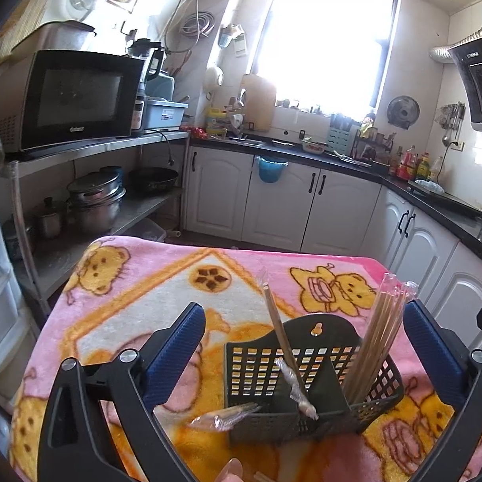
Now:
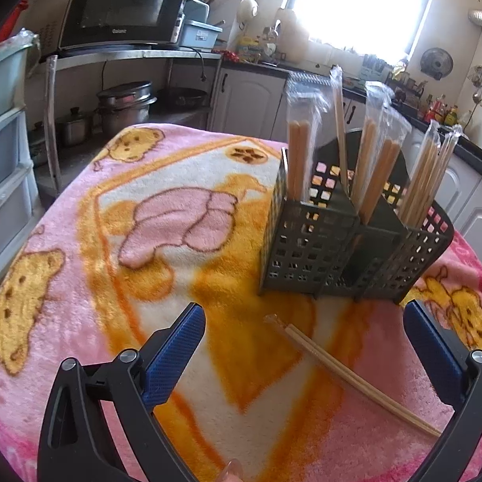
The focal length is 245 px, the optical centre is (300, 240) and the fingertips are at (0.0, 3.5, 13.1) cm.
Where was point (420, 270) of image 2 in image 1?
[380, 410]
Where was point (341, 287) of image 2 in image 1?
[304, 432]
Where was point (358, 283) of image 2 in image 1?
[319, 429]
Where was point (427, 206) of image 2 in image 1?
[382, 358]
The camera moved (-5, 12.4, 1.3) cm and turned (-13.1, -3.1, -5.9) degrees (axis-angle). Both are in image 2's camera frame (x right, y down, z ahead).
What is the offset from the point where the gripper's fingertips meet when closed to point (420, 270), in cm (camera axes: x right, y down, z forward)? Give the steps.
In image 1: (380, 410)
Lens distortion: too large to triangulate
Depth by eye: about 24.5 cm
Right of the camera: about 13.3 cm
Down from the camera: about 3.3 cm
Offset = (right, down, depth) - fingertips = (13.3, 3.3, 24.5) - (0.0, 3.5, 13.1) = (13.3, -0.2, 11.4) cm
Would the fingertips close on that exact spot? no
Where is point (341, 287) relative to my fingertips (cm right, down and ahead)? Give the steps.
In image 1: (304, 432)
Lens distortion: too large to triangulate
Depth by eye: about 24.9 cm
Right of the camera: about 4.3 cm
Down from the camera: about 4.9 cm
Offset = (right, down, depth) - fingertips = (4.3, 4.9, 24.9) - (0.0, 3.5, 13.1) = (4.3, 1.4, 11.8) cm
Would the fingertips close on that exact spot? no
